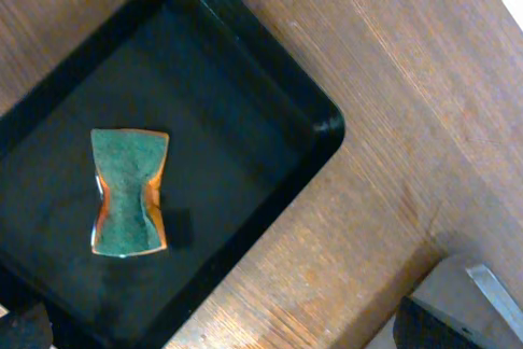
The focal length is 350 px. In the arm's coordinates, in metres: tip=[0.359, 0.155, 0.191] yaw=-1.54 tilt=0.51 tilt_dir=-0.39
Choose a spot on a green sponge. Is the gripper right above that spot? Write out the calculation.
Green sponge: pixel (129, 194)
Where the gripper would land: (170, 236)
Offset right in the picture ~ -0.032 m
Offset up in the picture ~ 0.034 m
Picture right, in the arm's axes = (cos(yaw), sin(yaw)) = (cos(-1.54), sin(-1.54)) = (0.031, -1.000)
Picture up, in the arm's axes = (-sin(yaw), cos(yaw)) = (1.000, 0.031)
Move = offset right * picture right + offset up * picture up = -0.032 * (0.031, -1.000) + 0.034 * (1.000, 0.031) = (0.033, 0.033) m
Goal = tip + move = (0.359, 0.155) + (0.033, 0.033) = (0.392, 0.188) m
Length of the move = sqrt(0.033**2 + 0.033**2) = 0.047 m
Lined up (within 0.02 m)? 0.047 >= 0.02, so no
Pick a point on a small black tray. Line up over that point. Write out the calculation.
Small black tray: pixel (235, 140)
Where the gripper would land: (170, 236)
Offset right in the picture ~ 0.055 m
Offset up in the picture ~ 0.081 m
Picture right, in the arm's axes = (cos(yaw), sin(yaw)) = (cos(-1.54), sin(-1.54)) = (0.031, -1.000)
Picture up, in the arm's axes = (-sin(yaw), cos(yaw)) = (1.000, 0.031)
Move = offset right * picture right + offset up * picture up = 0.055 * (0.031, -1.000) + 0.081 * (1.000, 0.031) = (0.083, -0.052) m
Goal = tip + move = (0.359, 0.155) + (0.083, -0.052) = (0.442, 0.103) m
Length of the move = sqrt(0.083**2 + (-0.052)**2) = 0.098 m
Lined up before moving (within 0.02 m)? 0.098 >= 0.02, so no
